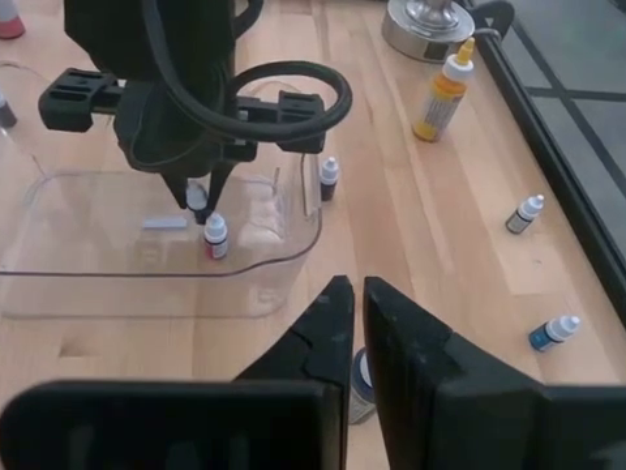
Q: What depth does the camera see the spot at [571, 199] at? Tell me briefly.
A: The range from the camera to the spot at [571, 199] is 443 mm.
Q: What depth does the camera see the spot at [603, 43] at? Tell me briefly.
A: The range from the camera to the spot at [603, 43] is 2690 mm.
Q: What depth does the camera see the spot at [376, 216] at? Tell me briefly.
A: The range from the camera to the spot at [376, 216] is 408 mm.
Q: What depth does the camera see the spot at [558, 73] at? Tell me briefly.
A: The range from the camera to the spot at [558, 73] is 2391 mm.
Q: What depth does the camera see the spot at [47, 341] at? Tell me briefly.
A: The range from the camera to the spot at [47, 341] is 298 mm.
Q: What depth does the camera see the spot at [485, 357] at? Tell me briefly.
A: The range from the camera to the spot at [485, 357] is 67 mm.
